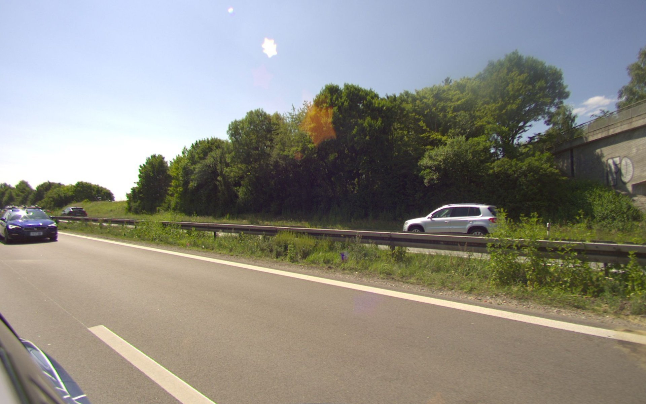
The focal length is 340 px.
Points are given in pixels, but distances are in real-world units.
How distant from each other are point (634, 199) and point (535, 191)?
5807 mm

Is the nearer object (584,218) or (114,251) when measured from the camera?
(584,218)

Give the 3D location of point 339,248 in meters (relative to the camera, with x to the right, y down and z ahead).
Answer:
(0.59, 1.26, 9.10)

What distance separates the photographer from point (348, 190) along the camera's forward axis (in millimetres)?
37932

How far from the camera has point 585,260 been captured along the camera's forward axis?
18.4 ft

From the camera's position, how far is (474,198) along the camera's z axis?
27.6 m

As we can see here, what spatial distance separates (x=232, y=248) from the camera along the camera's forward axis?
10885 mm

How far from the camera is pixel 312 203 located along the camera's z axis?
40976 millimetres

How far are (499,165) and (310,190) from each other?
2069 cm

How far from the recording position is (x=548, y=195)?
81.0 feet

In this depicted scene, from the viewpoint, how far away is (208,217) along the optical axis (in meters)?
52.7

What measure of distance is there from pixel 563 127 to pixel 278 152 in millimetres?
53594

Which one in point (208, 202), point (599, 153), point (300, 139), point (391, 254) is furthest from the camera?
point (208, 202)

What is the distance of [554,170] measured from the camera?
2437 centimetres

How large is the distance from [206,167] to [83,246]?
42.0m

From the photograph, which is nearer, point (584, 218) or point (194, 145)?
point (584, 218)

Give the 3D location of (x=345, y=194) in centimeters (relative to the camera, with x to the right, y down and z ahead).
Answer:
(308, -73, 3832)

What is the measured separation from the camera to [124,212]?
77581 mm

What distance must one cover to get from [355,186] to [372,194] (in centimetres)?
454

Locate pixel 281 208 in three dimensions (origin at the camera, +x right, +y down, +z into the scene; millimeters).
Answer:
(-4717, 993, 43375)

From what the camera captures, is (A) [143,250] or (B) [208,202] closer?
(A) [143,250]

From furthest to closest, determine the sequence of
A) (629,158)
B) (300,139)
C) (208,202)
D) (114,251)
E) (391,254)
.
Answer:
(208,202)
(300,139)
(629,158)
(114,251)
(391,254)

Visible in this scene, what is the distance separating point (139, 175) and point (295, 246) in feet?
256
